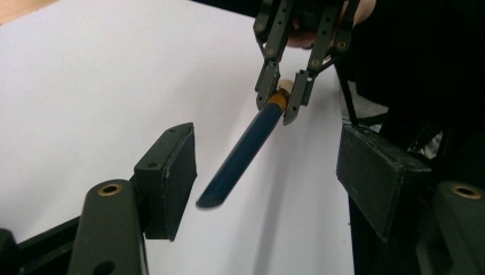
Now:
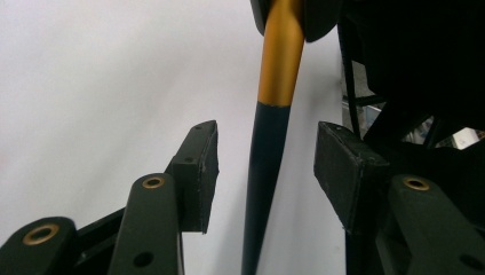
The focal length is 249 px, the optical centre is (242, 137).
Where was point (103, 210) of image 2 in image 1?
hidden
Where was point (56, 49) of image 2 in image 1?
[101, 87]
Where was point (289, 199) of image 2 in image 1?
[300, 201]
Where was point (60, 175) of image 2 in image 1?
hidden
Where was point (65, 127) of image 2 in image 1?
[113, 147]
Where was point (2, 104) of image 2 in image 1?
[65, 132]
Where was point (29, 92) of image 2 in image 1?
[83, 121]
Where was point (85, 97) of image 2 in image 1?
[126, 124]
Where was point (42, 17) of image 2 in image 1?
[90, 63]
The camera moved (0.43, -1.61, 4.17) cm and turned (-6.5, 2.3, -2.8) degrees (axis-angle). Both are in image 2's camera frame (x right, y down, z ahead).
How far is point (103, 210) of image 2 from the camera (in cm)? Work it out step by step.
Same point in image 1: hidden, so can't triangulate
Estimated depth: about 17.3 cm
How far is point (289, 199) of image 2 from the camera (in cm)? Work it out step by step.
Same point in image 1: (300, 201)
Lens distortion: small
With the camera's turn undone = (300, 201) rotated by (6.5, -2.3, 2.8) degrees = (286, 174)
Parallax in y = 174 - 199 = -25 px
Pixels from centre = 174 - 137 = 37 px
Depth = (focal length * move down - pixels from centre * move ahead) / parallax = (249 * (-1.61) - 37 * 4.17) / (-25) = (-400.89 - 154.29) / (-25) = -555.18 / (-25) = 22.2 cm
